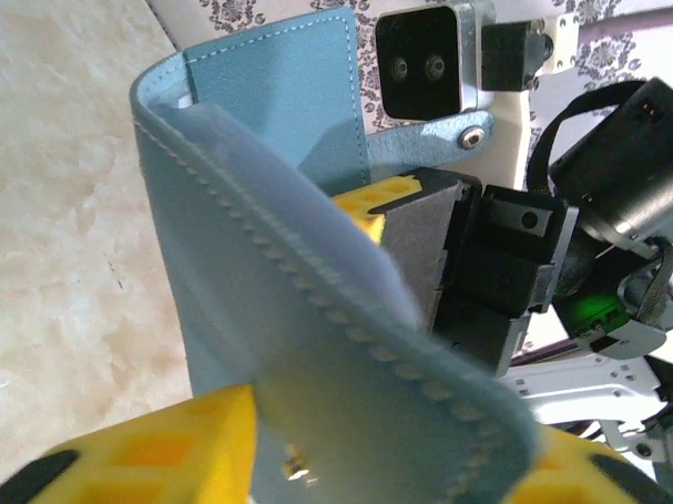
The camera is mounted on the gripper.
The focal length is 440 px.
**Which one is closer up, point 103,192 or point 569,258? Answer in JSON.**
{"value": "point 569,258"}

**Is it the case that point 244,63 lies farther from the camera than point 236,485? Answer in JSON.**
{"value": true}

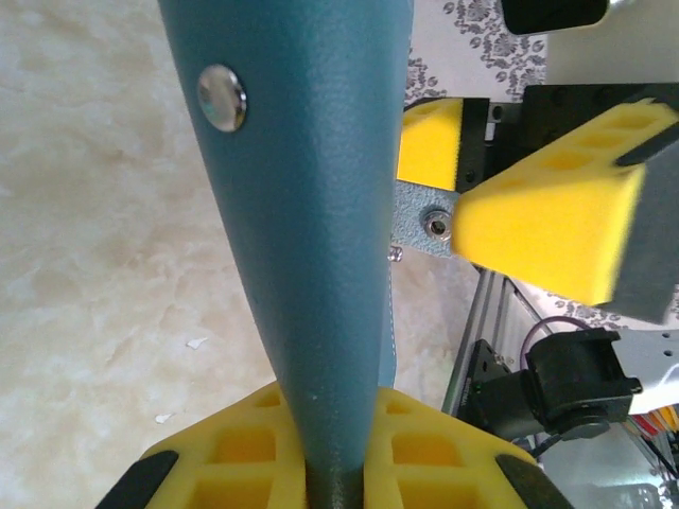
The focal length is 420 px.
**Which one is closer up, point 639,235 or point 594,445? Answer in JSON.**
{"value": "point 639,235"}

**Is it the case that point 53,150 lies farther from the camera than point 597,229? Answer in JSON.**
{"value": true}

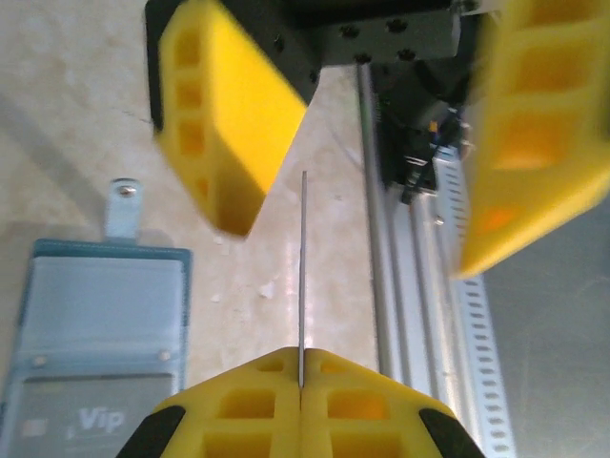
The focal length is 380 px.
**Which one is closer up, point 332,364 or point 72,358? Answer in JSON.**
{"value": "point 332,364"}

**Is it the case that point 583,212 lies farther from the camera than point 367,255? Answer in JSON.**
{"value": true}

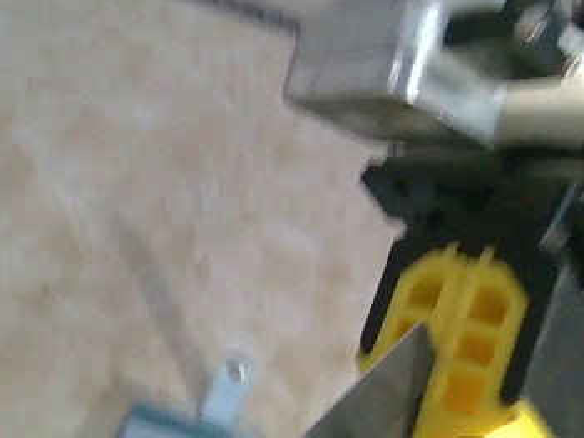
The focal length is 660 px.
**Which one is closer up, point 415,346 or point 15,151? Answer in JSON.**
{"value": "point 415,346"}

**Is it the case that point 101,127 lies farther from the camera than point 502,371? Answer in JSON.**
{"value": true}

